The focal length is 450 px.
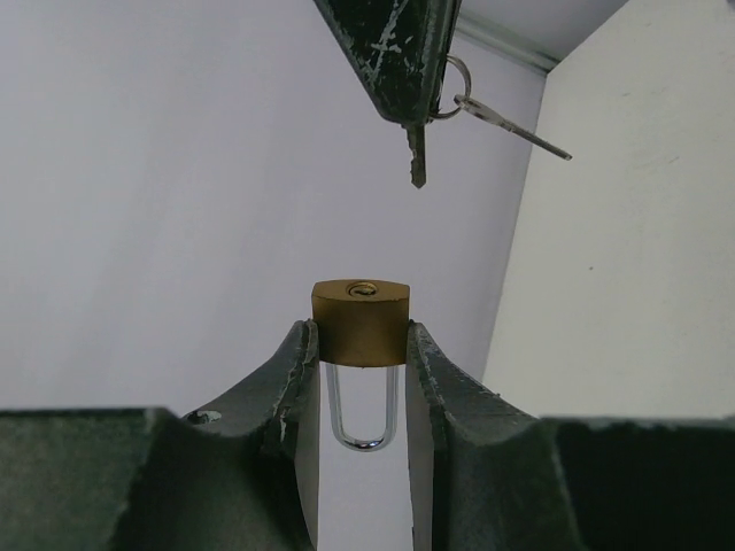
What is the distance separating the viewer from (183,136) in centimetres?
64.2

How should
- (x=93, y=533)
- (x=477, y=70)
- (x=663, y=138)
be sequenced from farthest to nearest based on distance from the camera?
1. (x=477, y=70)
2. (x=663, y=138)
3. (x=93, y=533)

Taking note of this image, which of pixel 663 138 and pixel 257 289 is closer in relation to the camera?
pixel 663 138

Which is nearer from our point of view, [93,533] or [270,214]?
[93,533]

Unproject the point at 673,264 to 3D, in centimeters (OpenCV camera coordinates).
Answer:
(27.9, -1.4, 40.7)

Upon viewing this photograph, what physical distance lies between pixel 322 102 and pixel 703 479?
73.8cm

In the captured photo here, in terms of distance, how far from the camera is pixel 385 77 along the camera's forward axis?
0.118 metres

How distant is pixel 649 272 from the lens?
43.2 centimetres

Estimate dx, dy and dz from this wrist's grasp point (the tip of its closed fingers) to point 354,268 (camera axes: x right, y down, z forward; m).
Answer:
(-0.021, -0.036, 0.529)

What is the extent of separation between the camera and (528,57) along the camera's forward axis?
0.789 m

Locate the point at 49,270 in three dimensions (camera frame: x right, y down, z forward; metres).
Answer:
(-0.413, -0.013, 0.578)

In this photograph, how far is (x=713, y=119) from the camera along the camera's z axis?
0.413 m

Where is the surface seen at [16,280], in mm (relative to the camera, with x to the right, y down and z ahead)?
(-448, 1, 568)

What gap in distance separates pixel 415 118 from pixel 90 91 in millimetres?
675

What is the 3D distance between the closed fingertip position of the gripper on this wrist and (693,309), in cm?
35.5

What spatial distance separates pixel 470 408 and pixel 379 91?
85 mm

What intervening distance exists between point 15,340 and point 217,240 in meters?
0.276

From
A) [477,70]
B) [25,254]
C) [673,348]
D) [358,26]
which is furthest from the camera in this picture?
[477,70]

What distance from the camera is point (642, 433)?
32 millimetres

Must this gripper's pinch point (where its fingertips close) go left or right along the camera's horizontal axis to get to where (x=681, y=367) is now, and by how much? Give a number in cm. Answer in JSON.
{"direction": "right", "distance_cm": 26.0}

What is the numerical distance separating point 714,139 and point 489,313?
37.9cm

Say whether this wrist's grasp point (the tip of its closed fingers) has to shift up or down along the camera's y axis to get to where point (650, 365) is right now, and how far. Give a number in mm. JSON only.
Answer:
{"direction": "down", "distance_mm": 59}

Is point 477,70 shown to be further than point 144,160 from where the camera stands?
Yes

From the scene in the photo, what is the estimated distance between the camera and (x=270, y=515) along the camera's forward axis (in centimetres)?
6.4

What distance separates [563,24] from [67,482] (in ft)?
2.887

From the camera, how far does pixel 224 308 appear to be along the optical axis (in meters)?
0.626

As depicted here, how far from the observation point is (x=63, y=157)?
600 mm
